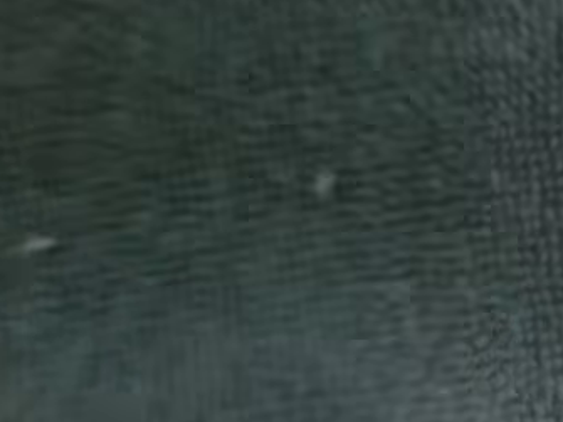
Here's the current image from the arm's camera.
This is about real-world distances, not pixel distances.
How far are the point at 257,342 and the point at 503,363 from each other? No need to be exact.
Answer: 1 in
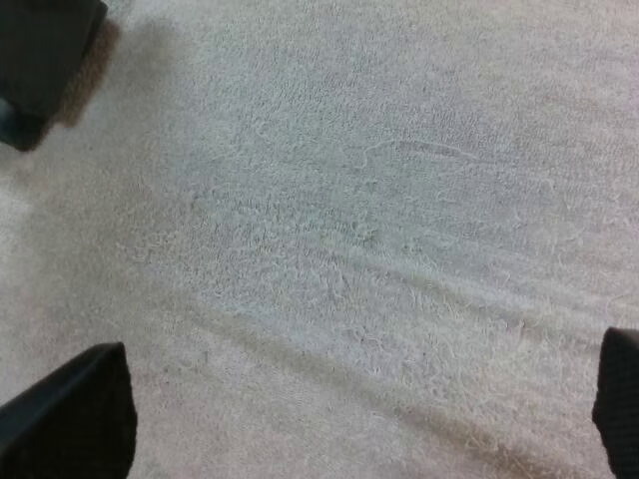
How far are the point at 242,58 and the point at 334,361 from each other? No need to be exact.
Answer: 10 in
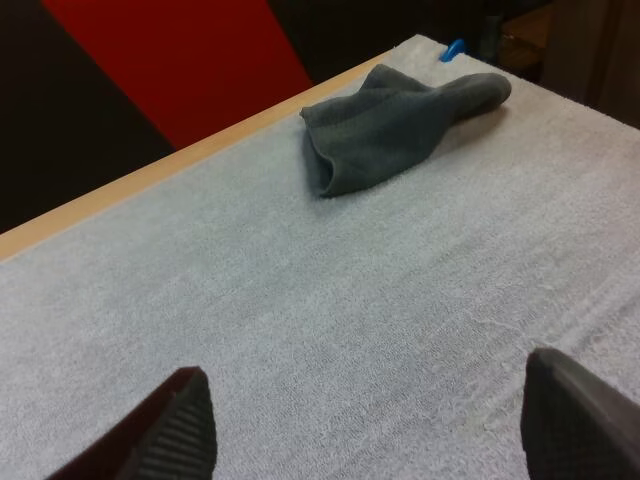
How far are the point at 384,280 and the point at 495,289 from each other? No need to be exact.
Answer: 4 in
